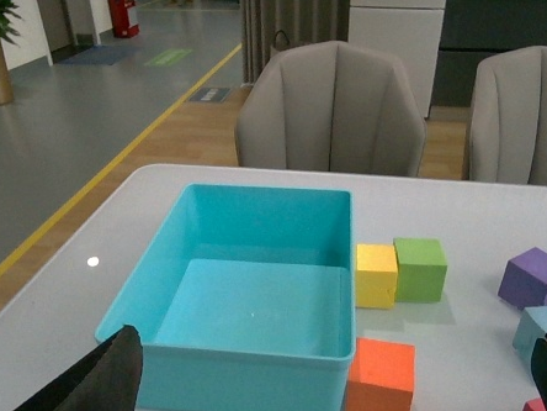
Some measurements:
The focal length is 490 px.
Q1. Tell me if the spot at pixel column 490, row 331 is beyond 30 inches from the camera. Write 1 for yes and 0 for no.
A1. 0

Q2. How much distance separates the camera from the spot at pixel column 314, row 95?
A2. 105.8 centimeters

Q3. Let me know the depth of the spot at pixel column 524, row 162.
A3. 105.2 centimeters

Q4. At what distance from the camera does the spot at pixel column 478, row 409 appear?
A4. 47.5 centimeters

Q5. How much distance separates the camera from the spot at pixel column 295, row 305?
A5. 61.8 centimeters

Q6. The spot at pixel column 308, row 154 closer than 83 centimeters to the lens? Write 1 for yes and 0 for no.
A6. 0

